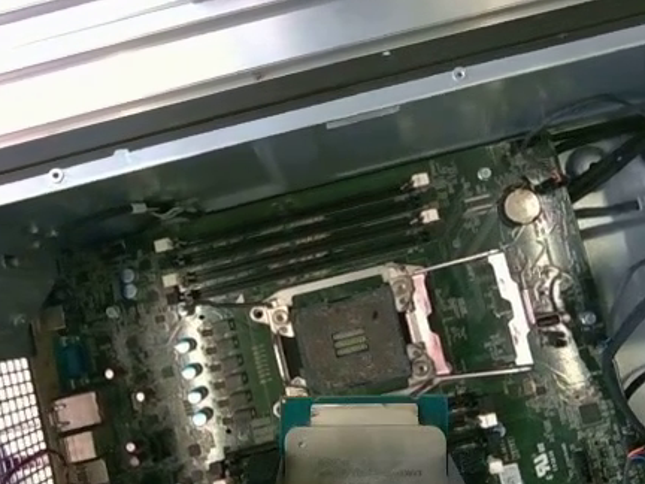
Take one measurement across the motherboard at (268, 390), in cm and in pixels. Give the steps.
Real size ≈ 30.1 cm
Opposite edges: (57, 428), (602, 331)
Size in pixels = √((602 − 57)² + (428 − 331)²) = 554 px
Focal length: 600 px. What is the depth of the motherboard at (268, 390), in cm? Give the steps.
Distance from the camera = focal length × real size / size in pixels = 600 × 30.1 / 554 = 32.6 cm
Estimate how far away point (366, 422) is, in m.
0.160
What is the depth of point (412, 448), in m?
0.156
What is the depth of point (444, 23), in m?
0.373
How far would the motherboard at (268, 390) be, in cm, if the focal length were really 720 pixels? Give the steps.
Distance from the camera = focal length × real size / size in pixels = 720 × 30.1 / 554 = 39.1 cm
